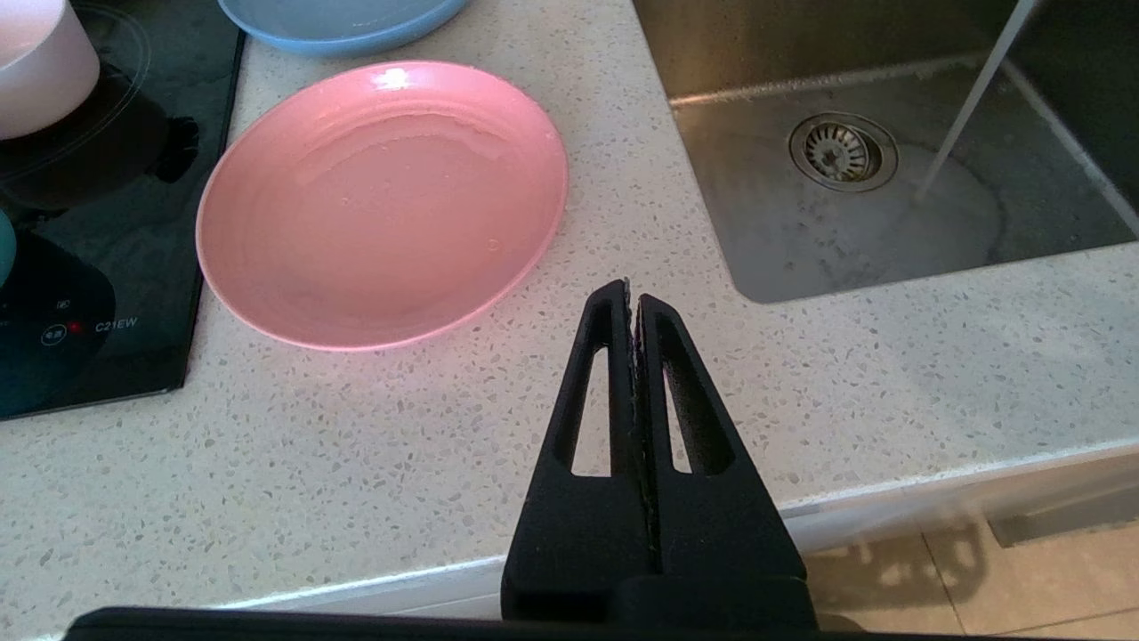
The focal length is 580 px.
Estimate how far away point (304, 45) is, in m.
0.384
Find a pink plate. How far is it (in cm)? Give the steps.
Position in the image: (383, 205)
Opposite edges: (204, 273), (560, 139)
Size in pixels = sqrt((560 - 204)^2 + (273 - 139)^2) = 380 px
Real size: about 20.5 cm
Depth = focal length * real size / size in pixels = 580 * 20.5 / 380 = 31.3 cm
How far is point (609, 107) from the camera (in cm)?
37.9
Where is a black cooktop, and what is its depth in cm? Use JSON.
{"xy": [99, 294], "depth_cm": 32.4}
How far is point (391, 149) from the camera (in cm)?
36.3
